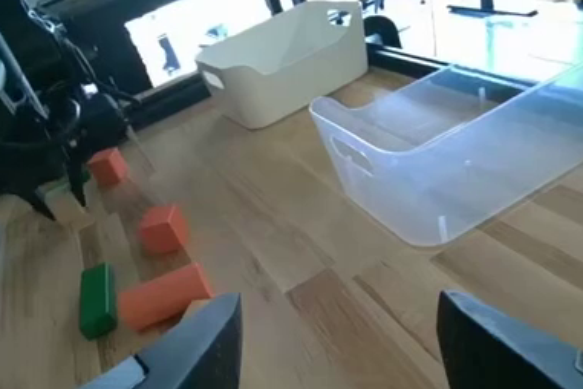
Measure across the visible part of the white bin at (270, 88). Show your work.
Real size: about 20.1 cm
Edge pixels: (213, 97), (361, 29)
Size in pixels = sqrt((361 - 213)^2 + (97 - 29)^2) = 163 px
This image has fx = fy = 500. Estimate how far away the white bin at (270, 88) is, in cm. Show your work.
Distance = focal length * real size / size in pixels = 500 * 20.1 / 163 = 61.7 cm
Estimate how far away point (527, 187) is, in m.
0.354
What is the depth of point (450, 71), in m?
0.502
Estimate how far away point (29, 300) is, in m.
0.441
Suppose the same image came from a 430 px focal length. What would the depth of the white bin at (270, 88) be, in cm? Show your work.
Distance = focal length * real size / size in pixels = 430 * 20.1 / 163 = 53.0 cm
